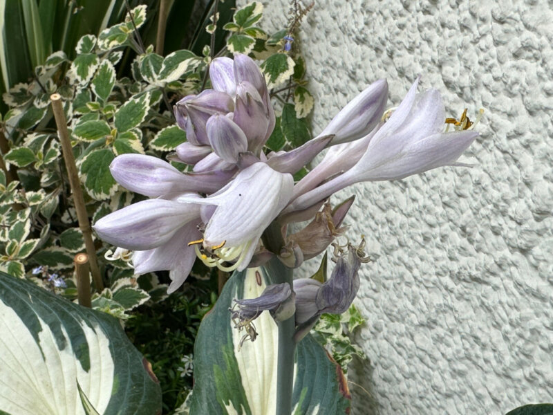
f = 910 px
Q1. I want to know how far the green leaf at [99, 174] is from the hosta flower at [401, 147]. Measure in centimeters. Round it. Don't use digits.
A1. Forty-nine centimetres

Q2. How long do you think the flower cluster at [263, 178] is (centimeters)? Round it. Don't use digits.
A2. Seventeen centimetres

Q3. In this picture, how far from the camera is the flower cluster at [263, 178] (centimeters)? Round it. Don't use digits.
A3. Thirty-seven centimetres

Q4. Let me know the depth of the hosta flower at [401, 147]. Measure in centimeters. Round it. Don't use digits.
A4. Thirty-nine centimetres

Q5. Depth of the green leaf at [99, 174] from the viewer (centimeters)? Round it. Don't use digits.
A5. Eighty-three centimetres

